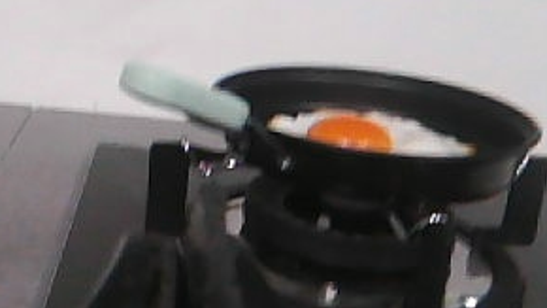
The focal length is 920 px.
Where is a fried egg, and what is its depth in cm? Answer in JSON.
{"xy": [372, 131], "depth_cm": 46.0}
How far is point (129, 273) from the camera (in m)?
0.113
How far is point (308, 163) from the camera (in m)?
0.410
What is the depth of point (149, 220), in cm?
46.5
